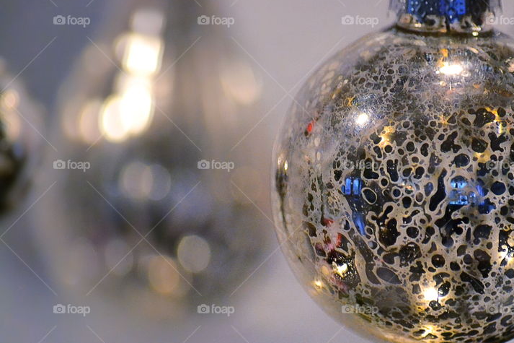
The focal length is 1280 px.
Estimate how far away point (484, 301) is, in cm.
26.7
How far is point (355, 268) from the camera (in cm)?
26.8
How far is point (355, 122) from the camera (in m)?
0.26
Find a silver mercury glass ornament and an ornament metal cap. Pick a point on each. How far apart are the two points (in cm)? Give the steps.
Silver mercury glass ornament: at (440, 177), depth ~ 25.3 cm
Ornament metal cap: at (445, 3), depth ~ 27.4 cm
Difference in the image plane ~ 3.7 cm
Depth difference = 27.4 - 25.3 = 2.1 cm
Distance = sqrt(difference in the image plane**2 + depth difference**2) = sqrt(3.7**2 + 2.1**2) = 4.3 cm
